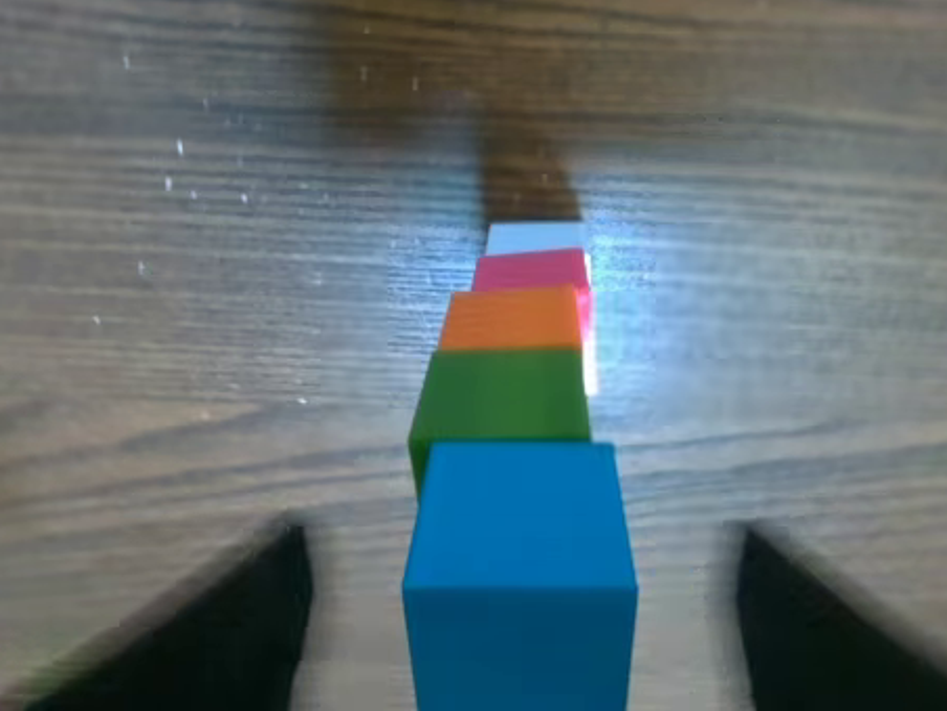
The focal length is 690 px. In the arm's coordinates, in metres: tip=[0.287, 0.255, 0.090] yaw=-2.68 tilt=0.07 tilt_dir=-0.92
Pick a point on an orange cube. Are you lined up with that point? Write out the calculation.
Orange cube: at (518, 319)
Where the gripper would land: (531, 288)
Offset right in the picture ≈ -0.002 m
Offset up in the picture ≈ 0.021 m (measured in the arm's xy plane; from this camera angle, the point appears below the landing spot)
Picture right, in the arm's axes = (cos(yaw), sin(yaw)) = (cos(-2.68), sin(-2.68)) = (-0.895, -0.445)
Picture up, in the arm's axes = (-sin(yaw), cos(yaw)) = (0.445, -0.895)
Move = offset right × picture right + offset up × picture up = -0.002 × (-0.895, -0.445) + 0.021 × (0.445, -0.895) = (0.011, -0.018) m
Goal = tip + move = (0.287, 0.255) + (0.011, -0.018) = (0.298, 0.237) m
Length of the move = √(0.011² + (-0.018)²) = 0.021 m
Lined up (within 0.02 m)? 0.021 ≥ 0.02, so no
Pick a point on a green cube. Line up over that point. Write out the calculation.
Green cube: at (501, 395)
Where the gripper would land: (531, 288)
Offset right in the picture ≈ -0.005 m
Offset up in the picture ≈ 0.018 m (measured in the arm's xy plane; from this camera angle, the point appears below the landing spot)
Picture right, in the arm's axes = (cos(yaw), sin(yaw)) = (cos(-2.68), sin(-2.68)) = (-0.895, -0.445)
Picture up, in the arm's axes = (-sin(yaw), cos(yaw)) = (0.445, -0.895)
Move = offset right × picture right + offset up × picture up = -0.005 × (-0.895, -0.445) + 0.018 × (0.445, -0.895) = (0.012, -0.014) m
Goal = tip + move = (0.287, 0.255) + (0.012, -0.014) = (0.299, 0.241) m
Length of the move = √(0.012² + (-0.014)²) = 0.018 m
Lined up before moving (within 0.02 m)? 0.018 < 0.02, so yes
